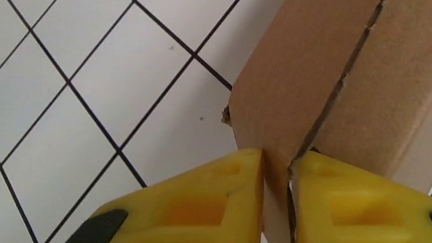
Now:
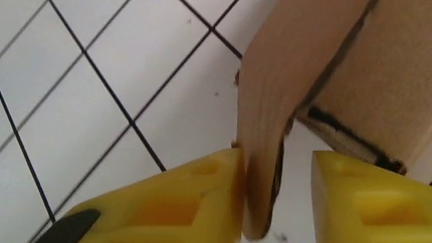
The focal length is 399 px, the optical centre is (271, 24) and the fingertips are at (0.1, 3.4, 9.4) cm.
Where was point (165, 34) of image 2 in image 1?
[148, 61]
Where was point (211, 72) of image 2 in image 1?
[195, 97]
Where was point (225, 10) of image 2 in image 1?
[207, 35]
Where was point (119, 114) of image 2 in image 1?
[105, 143]
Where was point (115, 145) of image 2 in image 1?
[102, 174]
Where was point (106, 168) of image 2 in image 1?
[94, 198]
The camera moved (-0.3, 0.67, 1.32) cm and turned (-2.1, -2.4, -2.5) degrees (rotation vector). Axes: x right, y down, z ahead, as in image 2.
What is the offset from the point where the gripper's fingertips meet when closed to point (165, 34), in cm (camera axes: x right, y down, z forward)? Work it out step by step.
Same point in image 1: (148, 61)
Lens distortion: small
Without the rotation = (148, 61) rotated by (2.1, 2.4, 2.5) degrees = (165, 41)
Disparity in y = 41 − 34 = 7 px, too small to triangulate
Depth ≈ 33.9 cm
Right of the camera = (x − centre x) × depth / focal length = (165 − 271) × 33.9 / 399 = -9.0 cm
Down from the camera = (y − centre y) × depth / focal length = (34 − 24) × 33.9 / 399 = 0.8 cm
Offset = (right, down, depth) − fingertips = (-9.0, 0.8, 33.9) − (0.1, 3.4, 9.4) = (-9.1, -2.6, 24.5) cm
Would closing now pinch that exact spot? no
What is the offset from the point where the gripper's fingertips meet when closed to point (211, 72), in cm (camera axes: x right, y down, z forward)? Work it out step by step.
Same point in image 1: (195, 97)
Lens distortion: small
Without the rotation = (195, 97) rotated by (2.1, 2.4, 2.5) degrees = (210, 79)
Disparity in y = 79 − 72 = 7 px, too small to triangulate
Depth ≈ 30.6 cm
Right of the camera = (x − centre x) × depth / focal length = (211 − 271) × 30.6 / 399 = -4.6 cm
Down from the camera = (y − centre y) × depth / focal length = (72 − 24) × 30.6 / 399 = 3.7 cm
Offset = (right, down, depth) − fingertips = (-4.6, 3.7, 30.6) − (0.1, 3.4, 9.4) = (-4.7, 0.3, 21.2) cm
Would closing now pinch that exact spot? no
